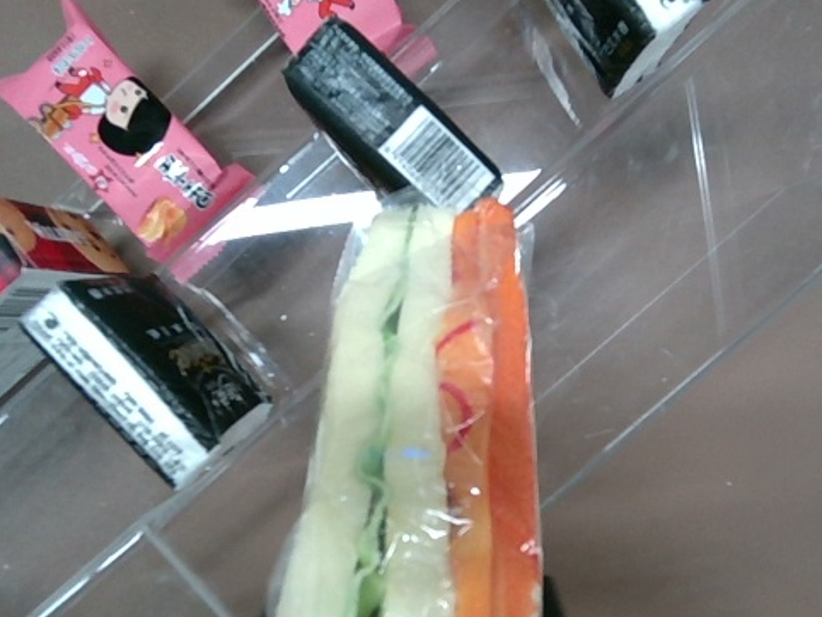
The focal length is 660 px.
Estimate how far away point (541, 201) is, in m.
0.338
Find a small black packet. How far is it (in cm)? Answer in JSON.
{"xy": [391, 130], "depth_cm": 20.3}
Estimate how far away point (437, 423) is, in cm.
14.3
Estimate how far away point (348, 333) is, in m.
0.159
